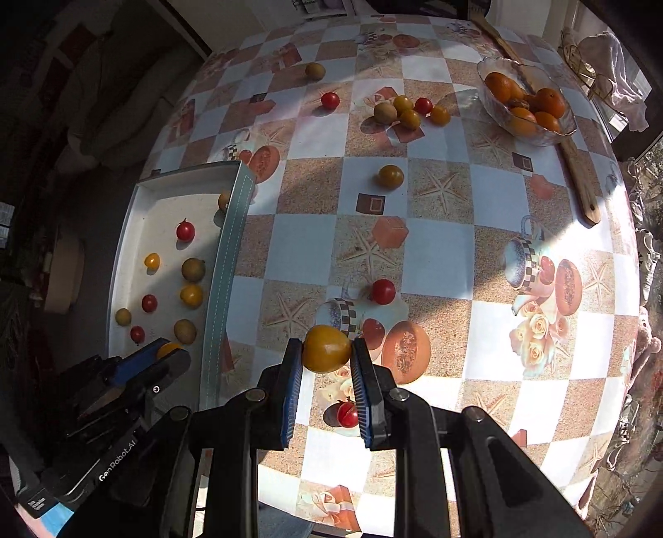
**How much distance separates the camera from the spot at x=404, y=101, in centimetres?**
around 20.8 cm

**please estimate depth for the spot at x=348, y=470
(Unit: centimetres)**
around 19.3 cm

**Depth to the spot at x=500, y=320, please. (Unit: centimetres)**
around 17.8 cm

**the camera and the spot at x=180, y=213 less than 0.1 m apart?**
no

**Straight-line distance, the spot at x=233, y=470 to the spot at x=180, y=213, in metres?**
around 0.324 m

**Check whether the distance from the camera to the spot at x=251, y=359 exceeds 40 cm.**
no

